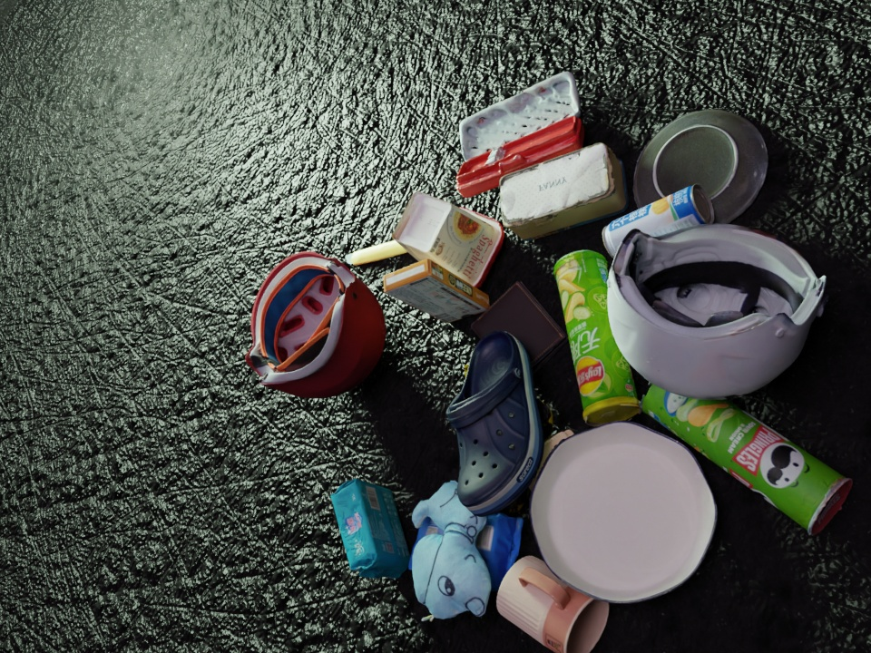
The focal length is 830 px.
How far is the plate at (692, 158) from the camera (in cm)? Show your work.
Edge pixels: (635, 166), (768, 166)
Real size across the view ≈ 17.0 cm
Size in pixels = 768 - 635 = 133 px
Depth = focal length * real size / size in pixels = 830 * 17.0 / 133 = 106.1 cm
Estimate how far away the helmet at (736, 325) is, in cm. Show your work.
Edge pixels: (606, 303), (823, 302)
Real size across the view ≈ 23.9 cm
Size in pixels = sqrt((823 - 606)^2 + (303 - 302)^2) = 217 px
Depth = focal length * real size / size in pixels = 830 * 23.9 / 217 = 91.4 cm
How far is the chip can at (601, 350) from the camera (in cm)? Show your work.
Edge pixels: (578, 250), (613, 421)
Real size across the view ≈ 22.0 cm
Size in pixels = sqrt((613 - 578)^2 + (421 - 250)^2) = 175 px
Depth = focal length * real size / size in pixels = 830 * 22.0 / 175 = 104.3 cm
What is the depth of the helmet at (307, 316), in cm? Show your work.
Edge pixels: (314, 251), (314, 397)
Real size across the view ≈ 21.6 cm
Size in pixels = 397 - 251 = 146 px
Depth = focal length * real size / size in pixels = 830 * 21.6 / 146 = 122.8 cm
